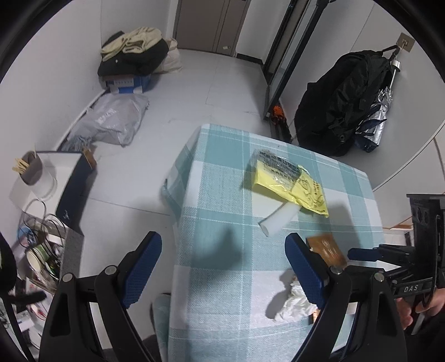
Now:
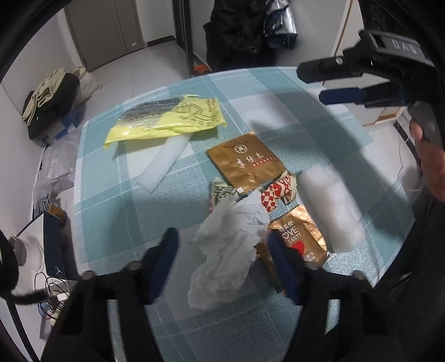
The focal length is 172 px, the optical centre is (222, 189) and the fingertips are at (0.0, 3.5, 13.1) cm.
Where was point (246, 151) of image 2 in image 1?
[328, 245]
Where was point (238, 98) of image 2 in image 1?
[329, 189]
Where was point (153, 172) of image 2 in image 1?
[276, 224]
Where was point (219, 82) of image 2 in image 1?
[320, 166]
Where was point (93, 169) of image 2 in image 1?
[215, 184]
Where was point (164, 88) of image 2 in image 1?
[285, 145]
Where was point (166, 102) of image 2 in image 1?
[292, 167]
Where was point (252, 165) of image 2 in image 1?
[331, 256]
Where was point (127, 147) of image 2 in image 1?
[253, 185]
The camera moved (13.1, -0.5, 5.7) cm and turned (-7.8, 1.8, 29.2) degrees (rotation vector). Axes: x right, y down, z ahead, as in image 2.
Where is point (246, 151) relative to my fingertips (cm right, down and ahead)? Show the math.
Match in image 1: (328, 245)
Lens distortion: too large to triangulate
Depth by eye ≈ 16.4 cm
Right of the camera = (x − centre x) × depth / focal length = (246 − 222) × 16.4 / 172 = 2.3 cm
Down from the camera = (y − centre y) × depth / focal length = (151 − 189) × 16.4 / 172 = -3.6 cm
From the fingertips = (right, down, depth) − fingertips = (2.3, -3.6, 16.4) − (0.0, 3.5, 13.1) = (2.3, -7.1, 3.3) cm
Between the fingers? no
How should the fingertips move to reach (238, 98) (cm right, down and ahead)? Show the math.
Match in image 1: (329, 189)
Lens distortion: too large to triangulate
Depth by eye ≈ 21.0 cm
Right of the camera ≈ 2.3 cm
Down from the camera ≈ -12.5 cm
From the fingertips = (right, down, depth) − fingertips = (2.3, -12.5, 21.0) − (0.0, 3.5, 13.1) = (2.3, -16.0, 7.9) cm
Between the fingers? no
